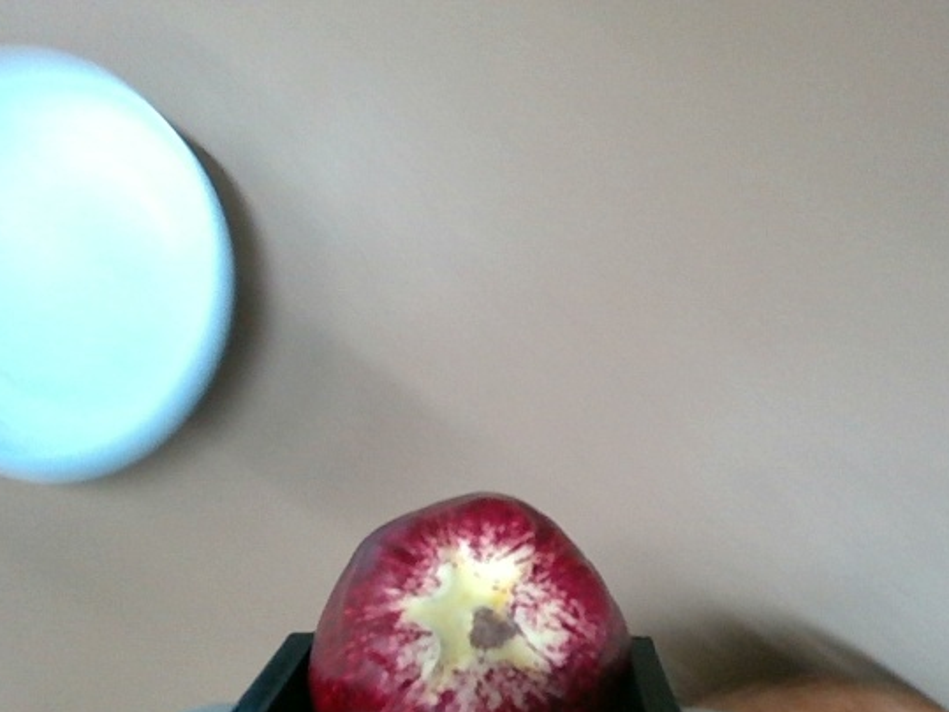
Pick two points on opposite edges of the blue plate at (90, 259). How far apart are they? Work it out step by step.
Actual size ≈ 20.3 cm
Edges: (88, 64), (88, 478)
Apparent size = 478 - 64 = 414 px
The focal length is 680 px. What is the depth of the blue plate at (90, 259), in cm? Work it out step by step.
Distance from the camera = focal length · actual size / apparent size = 680 · 20.3 / 414 = 33.3 cm
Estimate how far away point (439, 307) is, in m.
0.341
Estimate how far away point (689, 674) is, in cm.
34.5
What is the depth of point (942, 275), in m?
0.321
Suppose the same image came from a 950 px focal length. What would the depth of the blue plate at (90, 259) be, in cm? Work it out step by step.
Distance from the camera = focal length · actual size / apparent size = 950 · 20.3 / 414 = 46.6 cm
